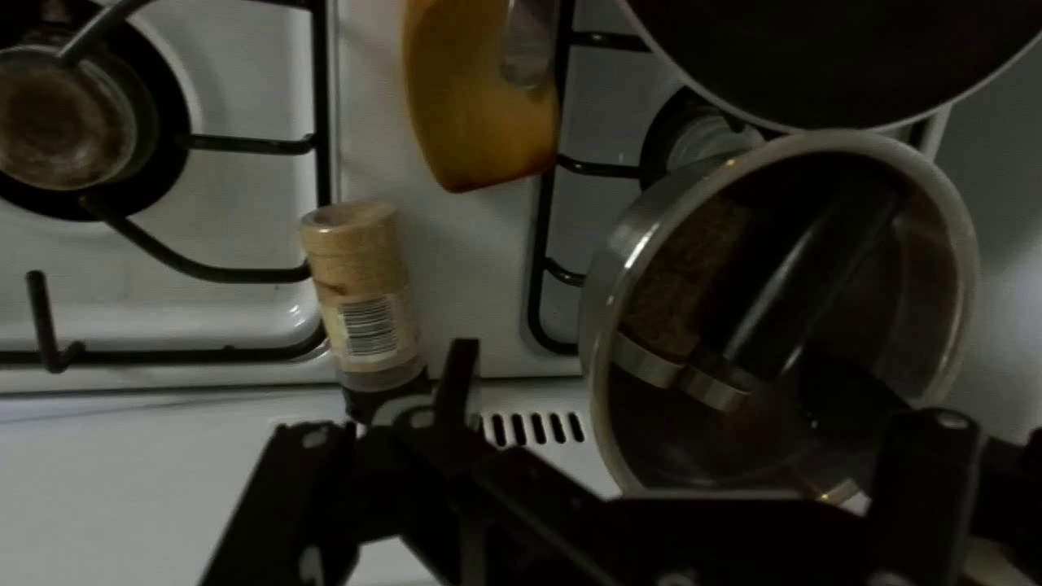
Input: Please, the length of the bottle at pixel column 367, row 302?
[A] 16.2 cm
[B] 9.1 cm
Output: [B]
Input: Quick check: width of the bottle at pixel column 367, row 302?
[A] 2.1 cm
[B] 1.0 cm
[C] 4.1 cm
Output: [C]
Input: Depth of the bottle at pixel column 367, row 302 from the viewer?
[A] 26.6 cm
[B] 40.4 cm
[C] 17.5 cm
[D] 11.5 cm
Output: [A]
